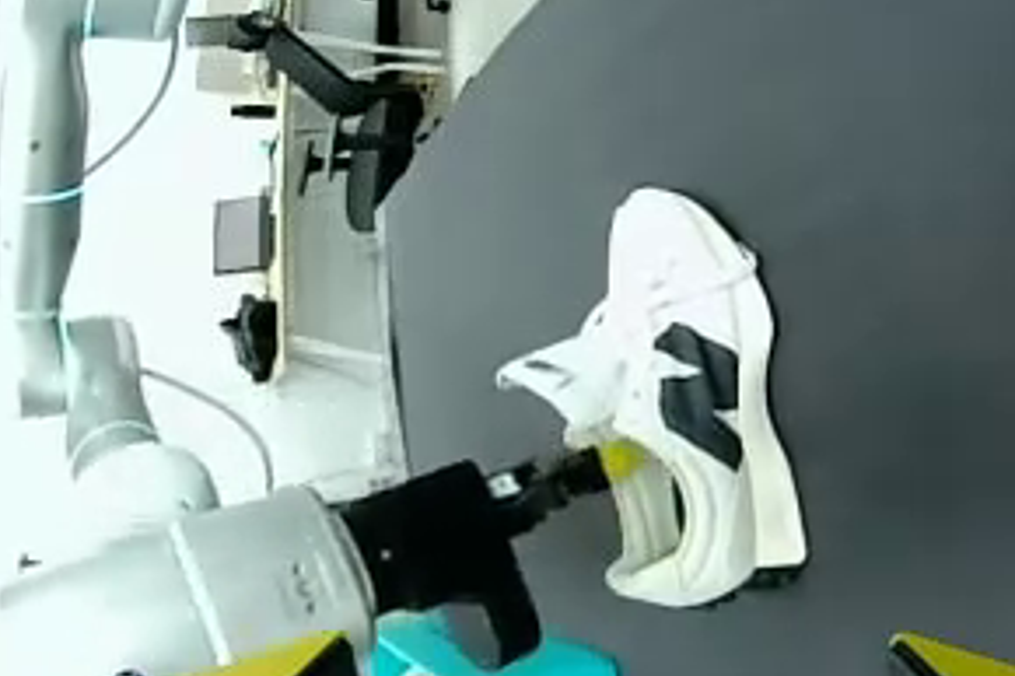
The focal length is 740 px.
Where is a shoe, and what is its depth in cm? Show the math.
Pixel: (666, 369)
Endpoints: (610, 289), (764, 572)
Span in pixels = sqrt((764 - 610)^2 + (572 - 289)^2) = 322 px
True span: about 21.4 cm
Distance = focal length * true span / span in pixels = 740 * 21.4 / 322 = 49.2 cm
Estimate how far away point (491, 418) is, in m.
0.88
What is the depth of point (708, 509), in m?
0.43
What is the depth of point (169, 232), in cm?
298.6
